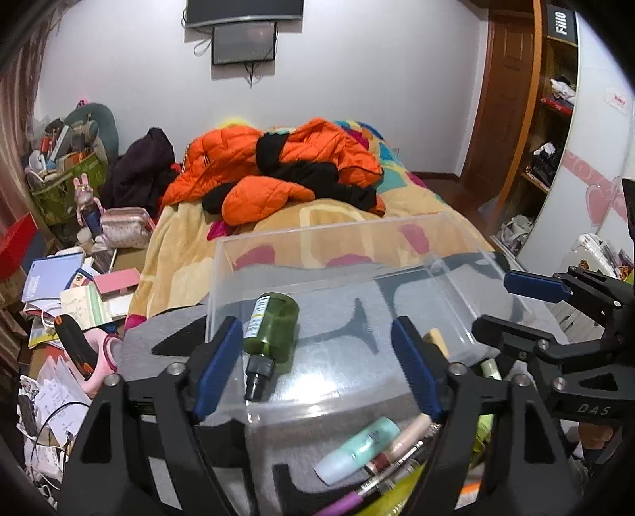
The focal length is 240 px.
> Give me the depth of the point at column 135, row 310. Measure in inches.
Estimated at 17.8 inches.
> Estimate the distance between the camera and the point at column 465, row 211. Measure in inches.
The camera is 70.4 inches from the point at column 465, row 211.
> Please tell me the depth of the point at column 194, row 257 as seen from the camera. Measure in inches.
It's 19.9 inches away.
